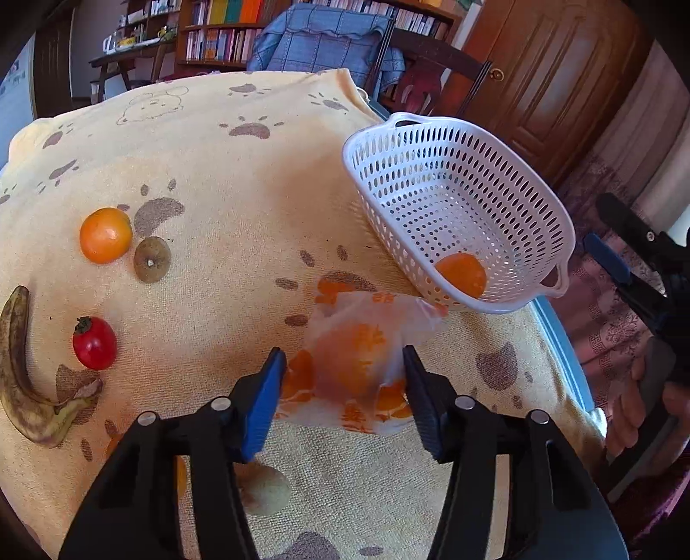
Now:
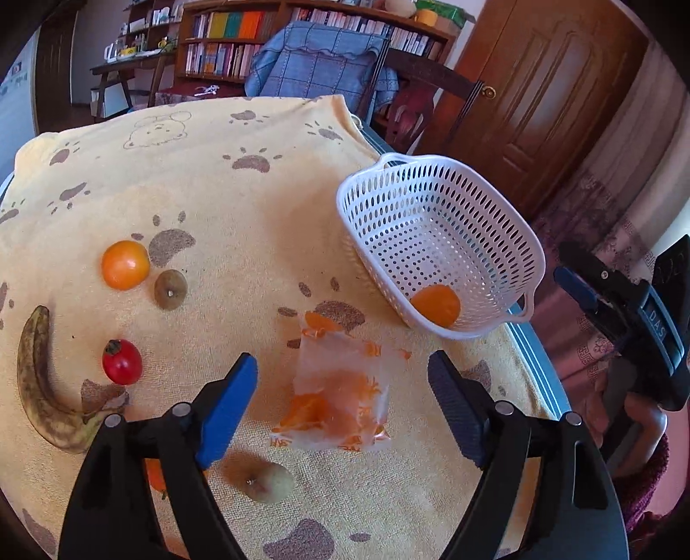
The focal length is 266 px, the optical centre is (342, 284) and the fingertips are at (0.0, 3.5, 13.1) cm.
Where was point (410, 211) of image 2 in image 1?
[424, 177]
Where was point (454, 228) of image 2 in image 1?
[472, 197]
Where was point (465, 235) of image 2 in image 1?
[485, 205]
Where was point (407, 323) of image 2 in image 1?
[427, 297]
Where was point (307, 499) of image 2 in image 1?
[308, 508]
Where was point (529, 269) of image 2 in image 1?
[557, 240]
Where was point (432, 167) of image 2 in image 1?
[447, 130]
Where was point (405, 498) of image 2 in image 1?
[425, 504]
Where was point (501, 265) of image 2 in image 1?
[525, 237]
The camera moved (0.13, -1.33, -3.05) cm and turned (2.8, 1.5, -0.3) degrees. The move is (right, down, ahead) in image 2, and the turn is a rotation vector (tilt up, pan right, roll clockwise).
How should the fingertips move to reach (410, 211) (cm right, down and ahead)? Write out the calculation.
Same point in image 1: (424, 177)
Lens distortion: too large to triangulate
Depth by eye ≈ 28.8 cm
Right of the camera ≈ 7.7 cm
Down from the camera ≈ -8.3 cm
Offset = (right, down, depth) - fingertips = (7.7, -8.3, 28.8) - (0.0, 3.5, 13.1) = (7.7, -11.8, 15.7) cm
Between the fingers? no
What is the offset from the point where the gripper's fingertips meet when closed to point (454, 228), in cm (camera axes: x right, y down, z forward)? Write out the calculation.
Same point in image 1: (472, 197)
Lens distortion: too large to triangulate
Depth by eye ≈ 28.6 cm
Right of the camera ≈ 13.0 cm
Down from the camera ≈ -6.5 cm
Offset = (right, down, depth) - fingertips = (13.0, -6.5, 28.6) - (0.0, 3.5, 13.1) = (13.0, -10.0, 15.5) cm
Between the fingers? no
